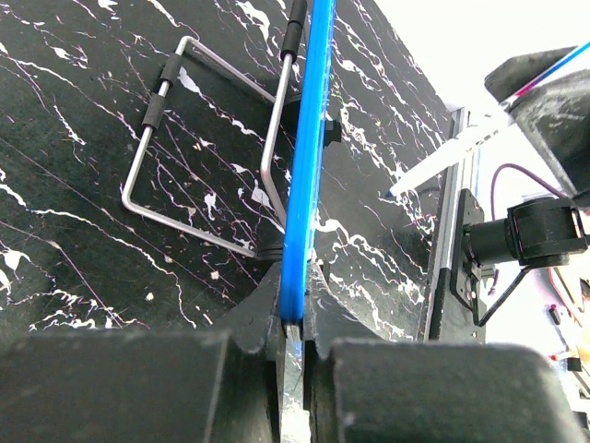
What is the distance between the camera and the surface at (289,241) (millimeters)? 88 mm
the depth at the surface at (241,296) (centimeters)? 27.1 cm
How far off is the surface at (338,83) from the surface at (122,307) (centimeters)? 34.2 cm
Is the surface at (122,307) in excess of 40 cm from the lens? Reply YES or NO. NO
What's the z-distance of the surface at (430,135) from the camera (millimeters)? 572 mm
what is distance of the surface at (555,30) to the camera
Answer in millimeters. 573 mm
